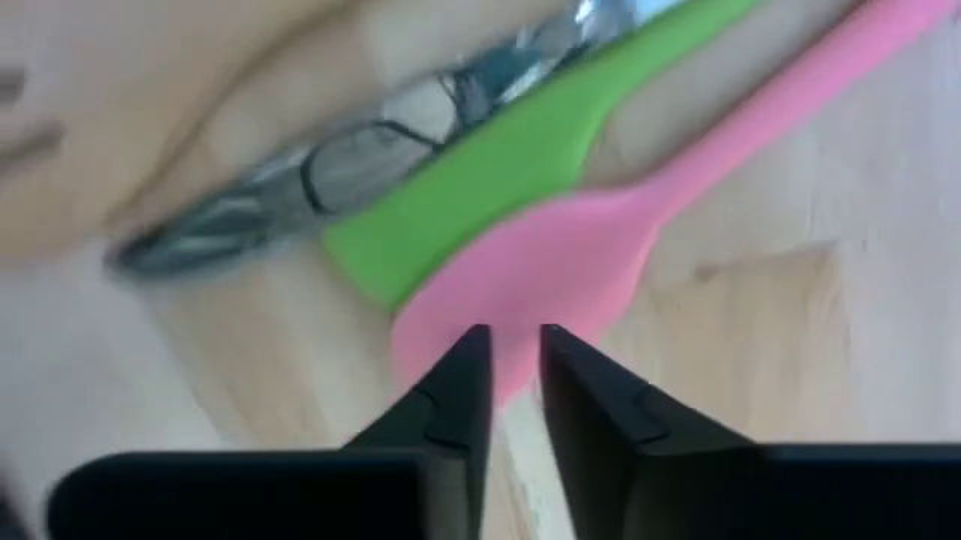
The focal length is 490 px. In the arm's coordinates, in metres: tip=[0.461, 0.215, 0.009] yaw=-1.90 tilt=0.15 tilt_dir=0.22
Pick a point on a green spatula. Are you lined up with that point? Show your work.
Green spatula: at (496, 165)
Where the gripper would land: (527, 342)
Offset right in the picture ≈ -0.008 m
Offset up in the picture ≈ 0.041 m
Picture right, in the arm's axes = (cos(yaw), sin(yaw)) = (cos(-1.90), sin(-1.90)) = (-0.323, -0.946)
Picture up, in the arm's axes = (-sin(yaw), cos(yaw)) = (0.946, -0.323)
Move = offset right × picture right + offset up × picture up = -0.008 × (-0.323, -0.946) + 0.041 × (0.946, -0.323) = (0.041, -0.006) m
New position = tip + move = (0.461, 0.215) + (0.041, -0.006) = (0.502, 0.209) m
Distance to move = √(0.041² + (-0.006)²) = 0.041 m
Lined up (within 0.02 m)? 0.041 ≥ 0.02, so no
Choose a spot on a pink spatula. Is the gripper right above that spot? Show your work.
Pink spatula: at (542, 270)
Where the gripper would land: (527, 342)
Offset right in the picture ≈ 0.002 m
Offset up in the picture ≈ 0.018 m
Picture right, in the arm's axes = (cos(yaw), sin(yaw)) = (cos(-1.90), sin(-1.90)) = (-0.323, -0.946)
Picture up, in the arm's axes = (-sin(yaw), cos(yaw)) = (0.946, -0.323)
Move = offset right × picture right + offset up × picture up = 0.002 × (-0.323, -0.946) + 0.018 × (0.946, -0.323) = (0.016, -0.008) m
New position = tip + move = (0.461, 0.215) + (0.016, -0.008) = (0.477, 0.207) m
Distance to move = √(0.016² + (-0.008)²) = 0.018 m
Lined up (within 0.02 m)? 0.018 < 0.02, so yes
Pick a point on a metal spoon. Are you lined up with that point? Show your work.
Metal spoon: at (346, 165)
Where the gripper would land: (527, 342)
Offset right in the picture ≈ -0.041 m
Offset up in the picture ≈ 0.041 m
Picture right, in the arm's axes = (cos(yaw), sin(yaw)) = (cos(-1.90), sin(-1.90)) = (-0.323, -0.946)
Picture up, in the arm's axes = (-sin(yaw), cos(yaw)) = (0.946, -0.323)
Move = offset right × picture right + offset up × picture up = -0.041 × (-0.323, -0.946) + 0.041 × (0.946, -0.323) = (0.052, 0.026) m
New position = tip + move = (0.461, 0.215) + (0.052, 0.026) = (0.513, 0.241) m
Distance to move = √(0.052² + 0.026²) = 0.058 m
Lined up (within 0.02 m)? 0.058 ≥ 0.02, so no
